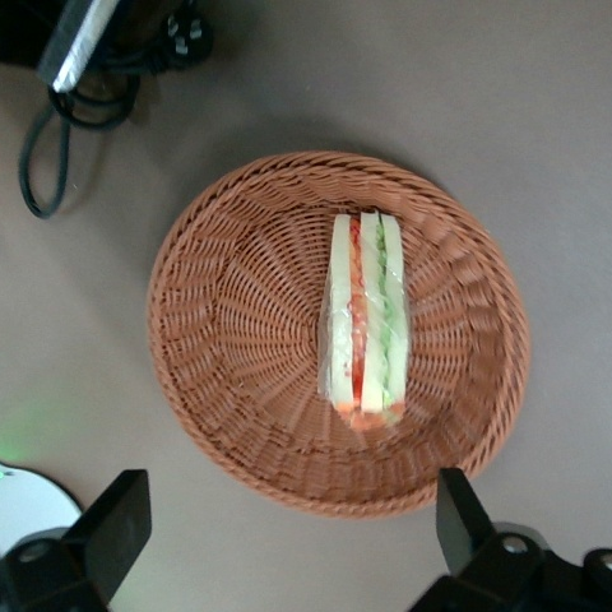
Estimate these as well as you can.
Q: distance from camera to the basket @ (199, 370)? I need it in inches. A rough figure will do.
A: 17 in.
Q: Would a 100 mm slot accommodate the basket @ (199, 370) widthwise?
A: No.
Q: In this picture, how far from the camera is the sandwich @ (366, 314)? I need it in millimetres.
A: 314 mm.
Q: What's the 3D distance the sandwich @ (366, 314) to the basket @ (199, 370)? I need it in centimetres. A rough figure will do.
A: 18 cm.
